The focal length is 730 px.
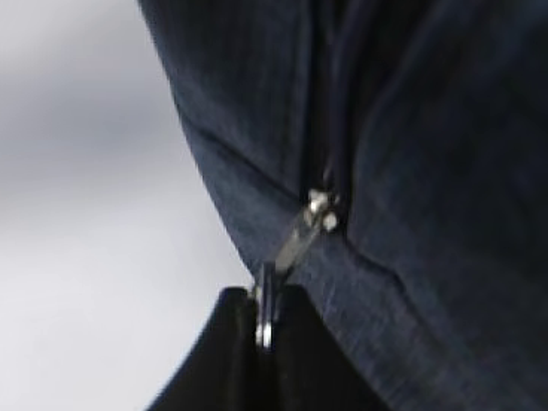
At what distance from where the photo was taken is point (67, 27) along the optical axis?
10.42 inches

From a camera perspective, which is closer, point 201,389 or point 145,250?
point 201,389

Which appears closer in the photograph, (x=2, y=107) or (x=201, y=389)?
(x=201, y=389)

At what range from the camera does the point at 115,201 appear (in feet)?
0.763

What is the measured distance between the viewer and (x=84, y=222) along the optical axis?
23.0 cm

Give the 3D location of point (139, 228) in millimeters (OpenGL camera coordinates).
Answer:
(-42, -7, -228)

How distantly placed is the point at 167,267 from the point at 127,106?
0.061 meters

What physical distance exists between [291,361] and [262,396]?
0.64 inches

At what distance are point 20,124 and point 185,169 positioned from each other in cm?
6.1

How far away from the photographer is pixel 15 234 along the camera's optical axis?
0.230 meters

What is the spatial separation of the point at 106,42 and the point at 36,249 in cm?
8.1

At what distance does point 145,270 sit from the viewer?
222 mm

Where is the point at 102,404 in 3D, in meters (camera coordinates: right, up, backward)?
(-0.048, -0.055, -0.205)

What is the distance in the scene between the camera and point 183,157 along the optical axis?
0.781 feet

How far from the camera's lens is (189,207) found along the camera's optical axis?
0.230 metres

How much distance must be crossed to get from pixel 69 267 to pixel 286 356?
145mm

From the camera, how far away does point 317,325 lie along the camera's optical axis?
0.103 metres

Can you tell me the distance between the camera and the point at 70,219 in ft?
0.758

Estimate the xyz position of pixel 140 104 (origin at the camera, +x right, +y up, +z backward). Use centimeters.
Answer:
(-4.5, 3.4, -24.8)

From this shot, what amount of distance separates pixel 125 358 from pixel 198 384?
129 mm
